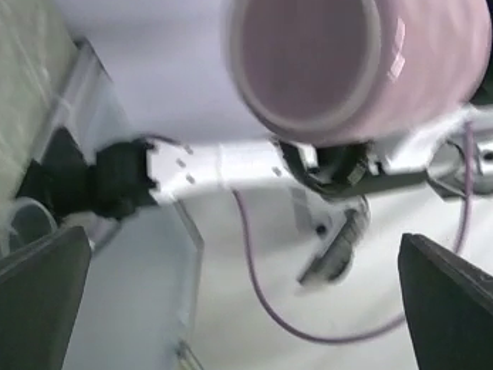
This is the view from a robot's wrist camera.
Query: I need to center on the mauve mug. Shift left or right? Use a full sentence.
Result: The side of the gripper that the mauve mug is on is the right.
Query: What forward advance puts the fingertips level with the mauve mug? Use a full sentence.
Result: Depth-wise, along the approach, the mauve mug lies in front of the fingers by 3.3 in.
